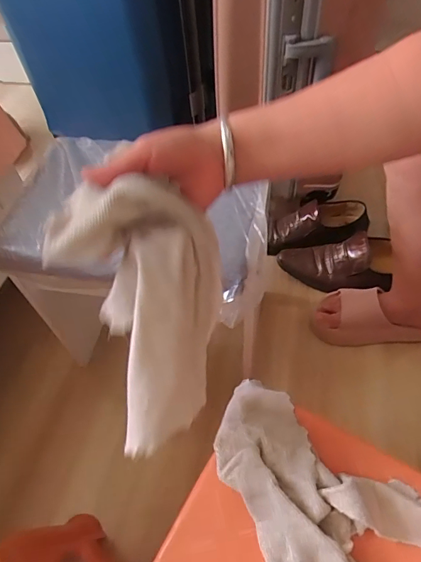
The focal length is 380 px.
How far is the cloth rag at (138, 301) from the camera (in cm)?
28.8
